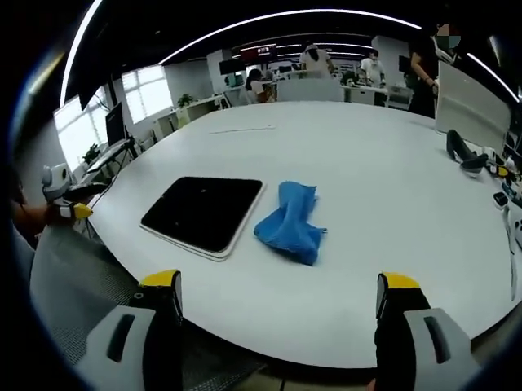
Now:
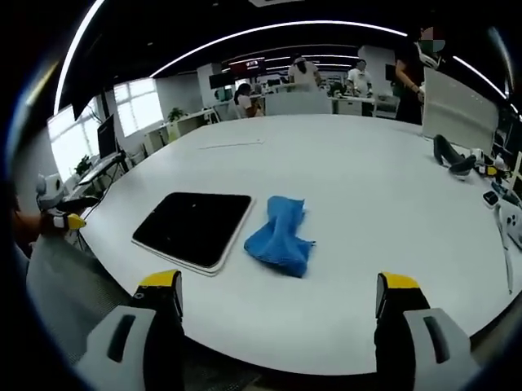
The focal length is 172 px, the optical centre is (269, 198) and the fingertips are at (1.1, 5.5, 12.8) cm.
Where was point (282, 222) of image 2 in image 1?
[293, 208]
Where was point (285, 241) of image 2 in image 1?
[296, 227]
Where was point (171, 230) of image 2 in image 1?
[180, 215]
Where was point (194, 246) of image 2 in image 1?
[203, 231]
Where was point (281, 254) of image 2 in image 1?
[292, 241]
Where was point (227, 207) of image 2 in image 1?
[237, 192]
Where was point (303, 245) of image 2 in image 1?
[314, 232]
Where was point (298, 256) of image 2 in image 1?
[308, 243]
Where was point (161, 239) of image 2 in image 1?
[170, 224]
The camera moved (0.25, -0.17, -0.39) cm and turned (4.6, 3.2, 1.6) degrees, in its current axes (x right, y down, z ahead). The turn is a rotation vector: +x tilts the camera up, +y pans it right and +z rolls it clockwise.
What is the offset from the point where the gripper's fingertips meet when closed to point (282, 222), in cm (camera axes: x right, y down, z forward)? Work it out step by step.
Same point in image 1: (293, 208)
Lens distortion: small
Without the rotation = (293, 208) rotated by (-4.6, -3.2, -1.6) degrees = (284, 221)
Disparity in x = 284 - 282 = 2 px, too small to triangulate
Depth by eye ≈ 22.3 cm
Right of the camera = (x - centre x) × depth / focal length = (282 - 269) × 22.3 / 172 = 1.7 cm
Down from the camera = (y - centre y) × depth / focal length = (222 - 198) × 22.3 / 172 = 3.1 cm
Offset = (right, down, depth) - fingertips = (1.7, 3.1, 22.3) - (1.1, 5.5, 12.8) = (0.6, -2.4, 9.5) cm
Between the fingers? no
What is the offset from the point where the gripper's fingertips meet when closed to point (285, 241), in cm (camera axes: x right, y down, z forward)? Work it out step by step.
Same point in image 1: (296, 227)
Lens distortion: small
Without the rotation = (296, 227) rotated by (-4.6, -3.2, -1.6) degrees = (288, 241)
Disparity in x = 288 - 285 = 3 px, too small to triangulate
Depth by eye ≈ 19.8 cm
Right of the camera ≈ 1.9 cm
Down from the camera ≈ 5.1 cm
Offset = (right, down, depth) - fingertips = (1.9, 5.1, 19.8) - (1.1, 5.5, 12.8) = (0.8, -0.4, 7.0) cm
Between the fingers? no
